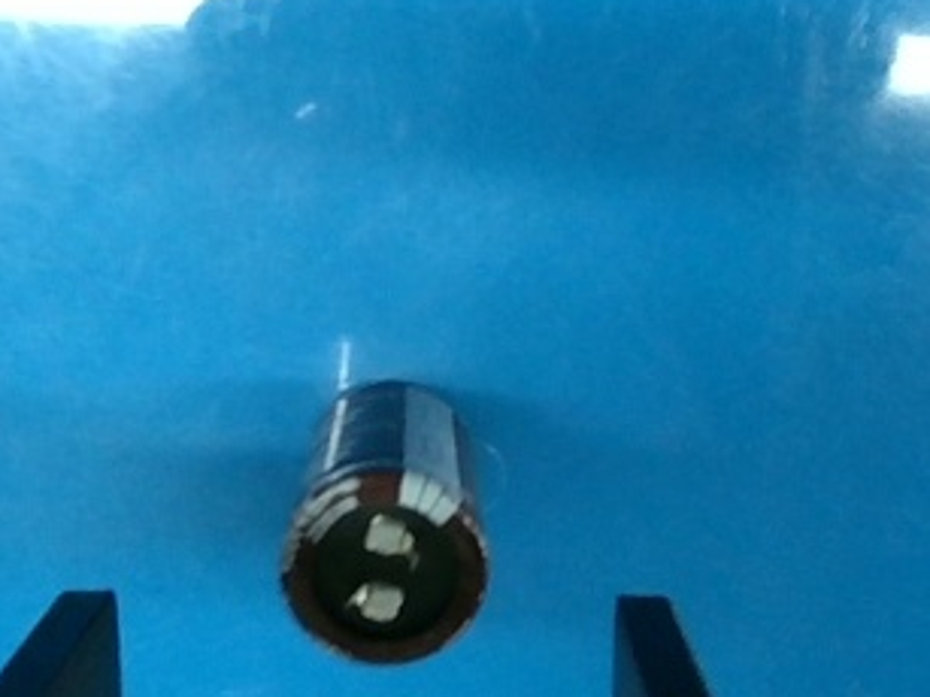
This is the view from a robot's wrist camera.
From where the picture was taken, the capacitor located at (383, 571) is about 16.9 cm away.
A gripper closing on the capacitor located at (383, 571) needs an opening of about 2.7 cm.
